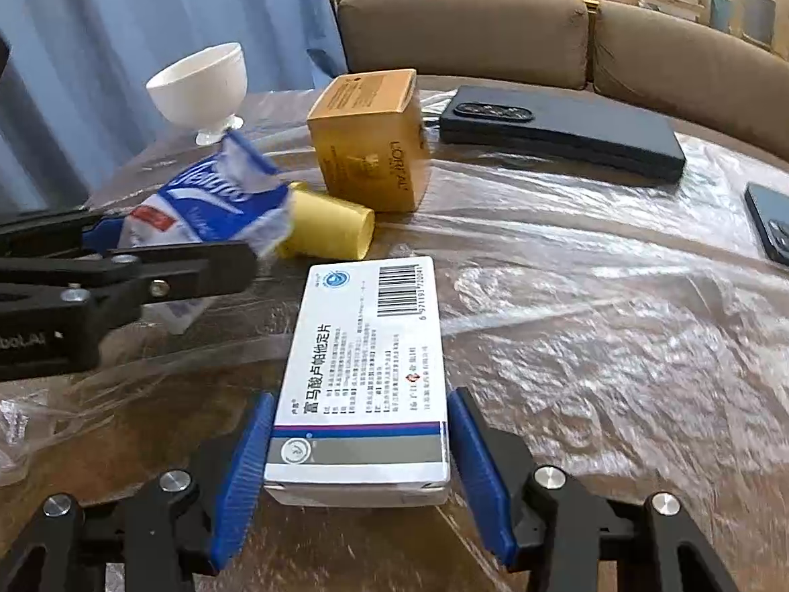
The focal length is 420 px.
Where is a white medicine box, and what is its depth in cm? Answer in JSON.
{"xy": [366, 381], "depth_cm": 12.0}
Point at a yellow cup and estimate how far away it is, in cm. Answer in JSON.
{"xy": [326, 230], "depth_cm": 18.0}
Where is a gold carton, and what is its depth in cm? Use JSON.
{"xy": [373, 150], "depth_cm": 18.7}
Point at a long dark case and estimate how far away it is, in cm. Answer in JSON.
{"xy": [564, 133], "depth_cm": 20.9}
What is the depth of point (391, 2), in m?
1.233
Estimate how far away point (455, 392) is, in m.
0.112
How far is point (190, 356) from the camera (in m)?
0.177
